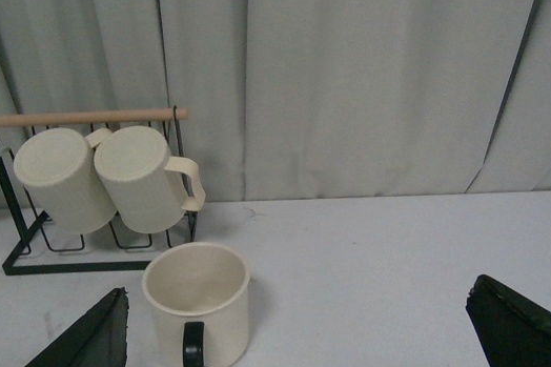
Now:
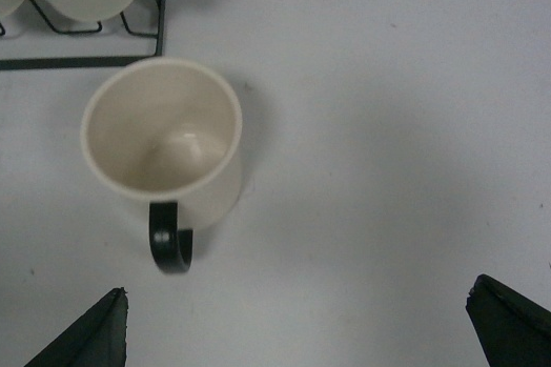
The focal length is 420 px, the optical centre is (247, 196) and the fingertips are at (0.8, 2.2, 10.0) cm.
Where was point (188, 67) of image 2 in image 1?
[216, 247]
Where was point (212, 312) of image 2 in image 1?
out of view
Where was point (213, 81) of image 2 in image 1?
[233, 254]
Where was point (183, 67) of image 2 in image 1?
[212, 247]
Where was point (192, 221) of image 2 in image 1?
[212, 356]
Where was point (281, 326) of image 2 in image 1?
out of view
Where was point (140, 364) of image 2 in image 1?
out of view
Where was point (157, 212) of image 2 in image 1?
[189, 330]
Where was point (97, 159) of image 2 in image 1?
[151, 293]
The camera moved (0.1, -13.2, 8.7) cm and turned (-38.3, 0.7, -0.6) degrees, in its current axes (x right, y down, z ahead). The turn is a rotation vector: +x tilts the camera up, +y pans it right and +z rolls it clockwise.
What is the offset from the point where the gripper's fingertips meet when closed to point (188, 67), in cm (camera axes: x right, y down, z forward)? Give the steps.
In image 1: (216, 247)
Lens distortion: small
Corrected for the turn = (216, 247) rotated by (38.3, -0.7, 0.6) degrees = (206, -61)
Disparity in y = -61 − 67 = -128 px
Pixels from centre = -61 − 196 = -257 px
Depth = (focal length × move down − pixels from centre × move ahead) ÷ disparity = (420 × (-13.2) − (-257) × 8.7) ÷ (-128) = (-5544 − (-2235.9)) ÷ (-128) = -3308.1 ÷ (-128) = 25.8 cm
Right of the camera = (x − centre x) × depth ÷ focal length = (188 − 247) × 25.8 ÷ 420 = -3.6 cm
Down from the camera = (y − centre y) × depth ÷ focal length = (67 − 196) × 25.8 ÷ 420 = -7.9 cm
From the fingertips = (right, down, depth) − fingertips = (-3.6, -7.9, 25.8) − (0.8, 2.2, 10.0) = (-4.4, -10.1, 15.8) cm
Would the fingertips close on that exact spot? no
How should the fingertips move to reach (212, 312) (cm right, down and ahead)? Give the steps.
In image 1: out of view, so can't triangulate
Depth ≈ 28.9 cm
Right of the camera = (x − centre x) × depth ÷ focal length = (212 − 247) × 28.9 ÷ 420 = -2.4 cm
Down from the camera = (y − centre y) × depth ÷ focal length = (312 − 196) × 28.9 ÷ 420 = 8.0 cm
From the fingertips = (right, down, depth) − fingertips = (-2.4, 8.0, 28.9) − (0.8, 2.2, 10.0) = (-3.2, 5.8, 18.9) cm
Would the fingertips close on that exact spot? no
